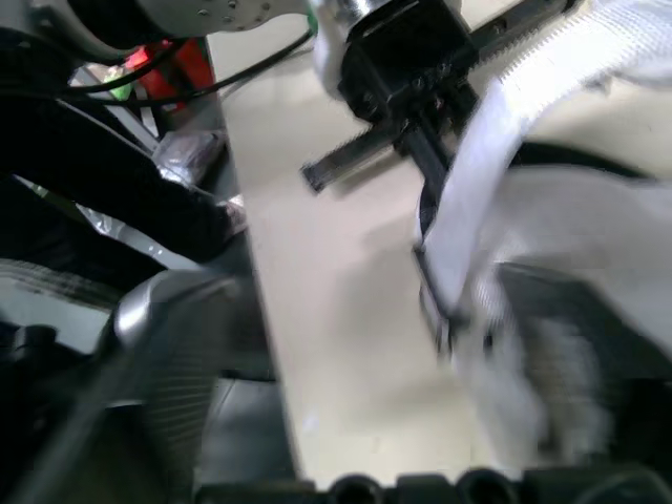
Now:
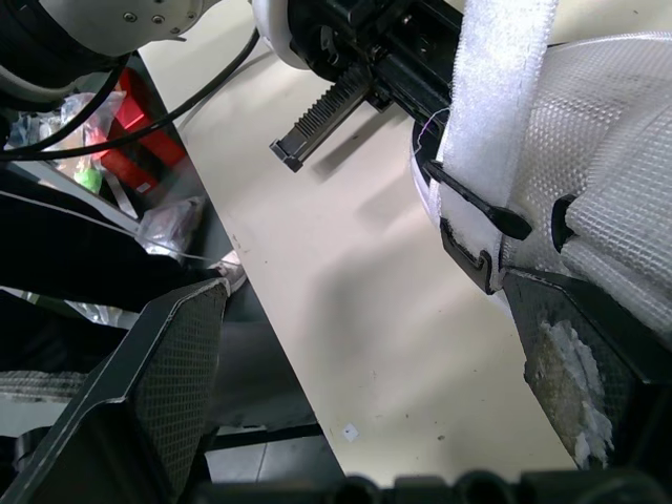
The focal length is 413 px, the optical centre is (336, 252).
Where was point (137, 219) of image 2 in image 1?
[157, 138]
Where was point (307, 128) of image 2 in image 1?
[335, 161]
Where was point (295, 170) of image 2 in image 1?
[318, 191]
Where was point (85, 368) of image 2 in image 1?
[86, 273]
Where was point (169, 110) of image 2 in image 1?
[216, 79]
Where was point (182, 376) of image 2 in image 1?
on the gripper
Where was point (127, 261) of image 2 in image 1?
[141, 182]
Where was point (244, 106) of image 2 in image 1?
[286, 99]
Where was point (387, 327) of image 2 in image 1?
[360, 345]
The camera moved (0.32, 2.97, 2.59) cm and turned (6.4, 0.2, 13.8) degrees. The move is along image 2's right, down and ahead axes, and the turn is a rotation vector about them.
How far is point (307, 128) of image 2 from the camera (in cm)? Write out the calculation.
Same point in image 1: (335, 161)
Lens distortion: small
Corrected for the turn = (335, 161) rotated by (-6.4, -0.2, -13.8) degrees = (318, 211)
Shift in y = 211 - 128 = 83 px
Pixels from centre = 211 - 252 = -41 px
Depth = (focal length · move down - pixels from centre · move ahead) / shift = (413 · 2.97 - (-41) · 2.59) / 83 = (1226.61 - (-106.19)) / 83 = 1332.8 / 83 = 16.1 cm
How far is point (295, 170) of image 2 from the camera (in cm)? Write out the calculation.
Same point in image 1: (318, 191)
Lens distortion: small
Corrected for the turn = (318, 191) rotated by (-6.4, -0.2, -13.8) degrees = (308, 243)
Shift in y = 243 - 170 = 73 px
Pixels from centre = 243 - 252 = -9 px
Depth = (focal length · move down - pixels from centre · move ahead) / shift = (413 · 2.97 - (-9) · 2.59) / 73 = (1226.61 - (-23.31)) / 73 = 1249.92 / 73 = 17.1 cm
